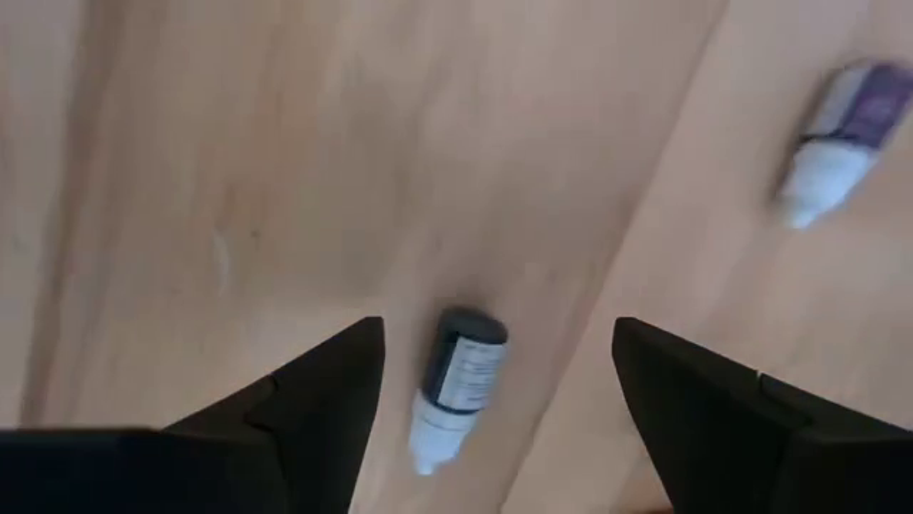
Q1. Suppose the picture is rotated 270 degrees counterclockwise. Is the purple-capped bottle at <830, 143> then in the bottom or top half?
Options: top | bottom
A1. bottom

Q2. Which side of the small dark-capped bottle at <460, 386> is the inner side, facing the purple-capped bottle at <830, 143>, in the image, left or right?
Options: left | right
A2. right

